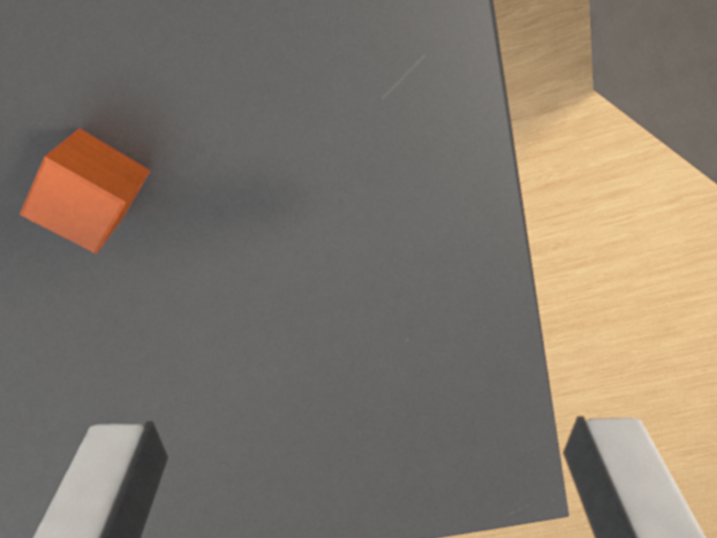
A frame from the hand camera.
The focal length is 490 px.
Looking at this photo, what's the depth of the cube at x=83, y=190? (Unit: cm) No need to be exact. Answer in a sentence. Measured from the camera, the cube at x=83, y=190 is 19 centimeters away.
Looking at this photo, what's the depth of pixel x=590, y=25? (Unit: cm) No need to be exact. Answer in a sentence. Measured from the camera, pixel x=590, y=25 is 97 centimeters away.
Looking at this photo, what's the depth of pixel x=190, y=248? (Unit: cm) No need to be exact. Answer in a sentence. Measured from the camera, pixel x=190, y=248 is 25 centimeters away.
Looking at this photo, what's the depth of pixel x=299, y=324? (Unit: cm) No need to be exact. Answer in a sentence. Measured from the camera, pixel x=299, y=324 is 28 centimeters away.
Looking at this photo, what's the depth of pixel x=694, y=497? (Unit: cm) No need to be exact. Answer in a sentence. Measured from the camera, pixel x=694, y=497 is 202 centimeters away.
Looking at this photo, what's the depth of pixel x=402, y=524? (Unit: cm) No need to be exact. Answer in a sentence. Measured from the camera, pixel x=402, y=524 is 41 centimeters away.
